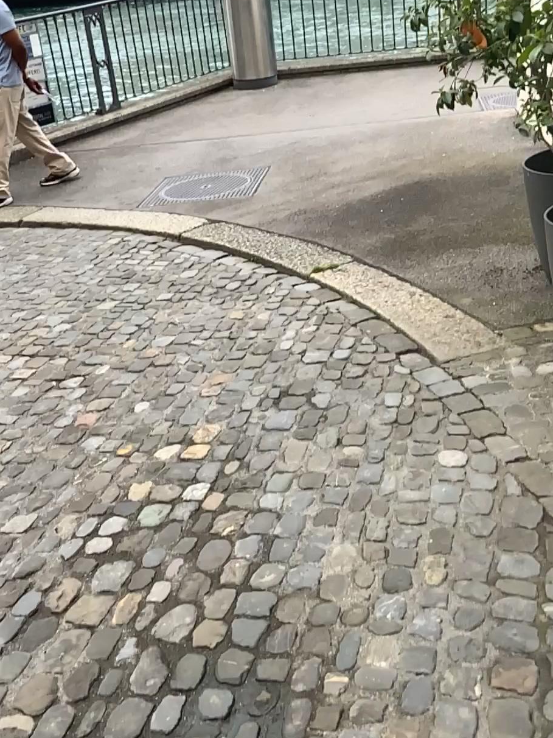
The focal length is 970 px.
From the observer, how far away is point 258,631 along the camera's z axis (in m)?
2.35

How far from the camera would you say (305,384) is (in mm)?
3586

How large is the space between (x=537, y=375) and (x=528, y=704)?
5.16 feet

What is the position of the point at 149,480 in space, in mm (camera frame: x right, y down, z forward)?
(-396, 346, 3064)

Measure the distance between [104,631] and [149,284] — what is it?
2727mm

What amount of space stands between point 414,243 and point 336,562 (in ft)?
8.85

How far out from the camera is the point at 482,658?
7.17 feet

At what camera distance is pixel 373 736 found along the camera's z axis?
2.01 metres

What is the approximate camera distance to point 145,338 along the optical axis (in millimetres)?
4207

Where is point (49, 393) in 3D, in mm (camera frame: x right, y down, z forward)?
(-881, 94, 3774)

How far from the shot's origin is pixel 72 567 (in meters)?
2.67

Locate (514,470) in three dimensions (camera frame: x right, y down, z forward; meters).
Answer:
(0.70, 0.30, 2.88)

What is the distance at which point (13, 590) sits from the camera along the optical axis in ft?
8.58

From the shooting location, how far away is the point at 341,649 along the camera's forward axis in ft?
7.43

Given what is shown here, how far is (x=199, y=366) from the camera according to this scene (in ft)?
12.7
